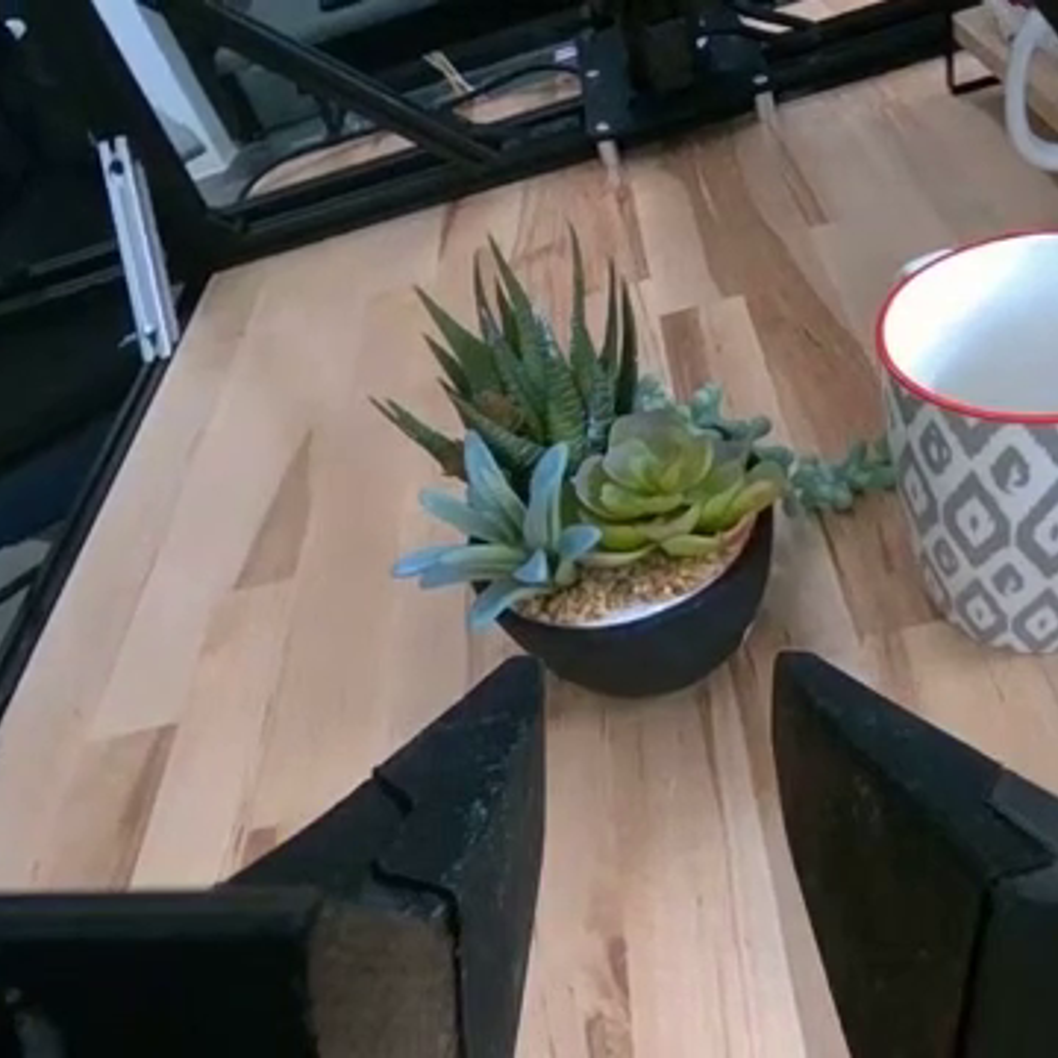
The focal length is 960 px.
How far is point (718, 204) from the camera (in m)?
0.56
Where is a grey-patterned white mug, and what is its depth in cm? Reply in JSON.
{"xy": [1050, 336], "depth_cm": 28.2}
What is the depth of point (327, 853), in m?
0.06
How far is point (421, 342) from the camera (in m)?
0.55
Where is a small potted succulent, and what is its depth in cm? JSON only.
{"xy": [612, 512], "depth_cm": 28.2}
